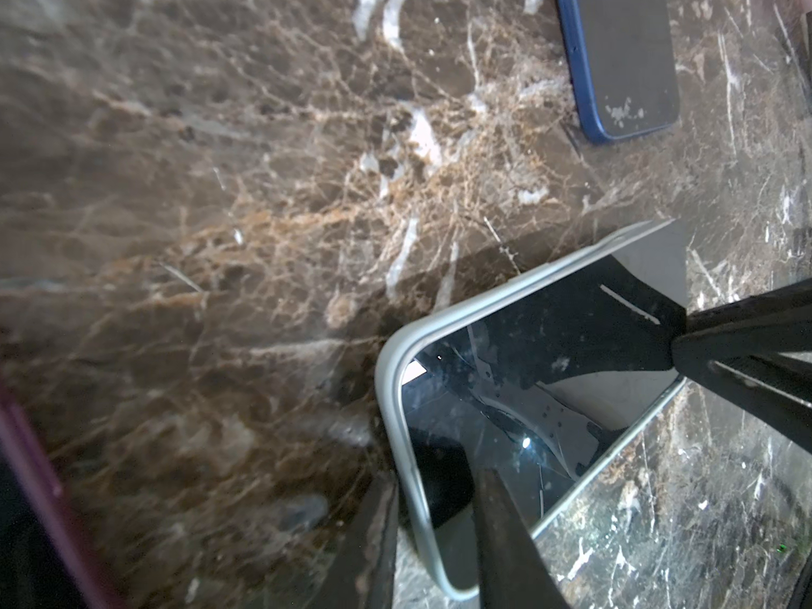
1. Do I correct left or right to get aligned with the purple-edged phone at (x=9, y=553)?
Left
2. how far away is the purple-edged phone at (x=9, y=553) from the camera in this shot
(Unit: centimetres)
About 5.7 centimetres
